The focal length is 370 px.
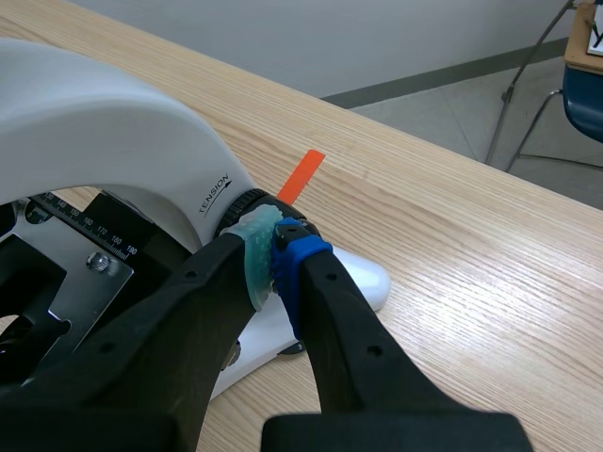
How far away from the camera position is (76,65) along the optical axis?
13.2 cm

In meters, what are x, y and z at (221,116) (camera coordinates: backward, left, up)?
(-0.457, 0.106, 0.134)

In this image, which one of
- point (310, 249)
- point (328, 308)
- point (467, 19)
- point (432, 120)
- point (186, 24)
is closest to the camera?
point (328, 308)

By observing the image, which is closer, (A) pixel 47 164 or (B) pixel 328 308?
(B) pixel 328 308

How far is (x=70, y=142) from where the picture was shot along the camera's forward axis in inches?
4.74

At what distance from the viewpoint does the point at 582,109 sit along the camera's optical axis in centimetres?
83.1

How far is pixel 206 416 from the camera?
31.3 centimetres

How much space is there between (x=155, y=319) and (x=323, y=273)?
0.04m

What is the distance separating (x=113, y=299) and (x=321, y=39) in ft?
4.24

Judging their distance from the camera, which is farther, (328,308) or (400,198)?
(400,198)

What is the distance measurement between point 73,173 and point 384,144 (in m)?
0.34

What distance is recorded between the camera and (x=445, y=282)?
341mm

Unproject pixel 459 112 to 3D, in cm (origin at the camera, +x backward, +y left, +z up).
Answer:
(-158.8, -65.7, 48.4)

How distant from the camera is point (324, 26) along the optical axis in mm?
1224

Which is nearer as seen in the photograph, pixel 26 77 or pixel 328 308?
pixel 328 308

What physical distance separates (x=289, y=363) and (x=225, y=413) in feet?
0.22

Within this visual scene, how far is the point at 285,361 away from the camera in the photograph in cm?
32.6

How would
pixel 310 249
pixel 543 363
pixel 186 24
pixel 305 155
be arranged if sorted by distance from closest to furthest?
pixel 310 249 → pixel 543 363 → pixel 305 155 → pixel 186 24

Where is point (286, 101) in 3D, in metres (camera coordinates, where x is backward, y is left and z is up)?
(-0.457, 0.026, 0.153)

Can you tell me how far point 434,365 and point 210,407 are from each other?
0.20 m

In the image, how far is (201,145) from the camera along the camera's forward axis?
6.99 inches

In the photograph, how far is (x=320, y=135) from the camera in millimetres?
430

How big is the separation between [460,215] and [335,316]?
0.33 m
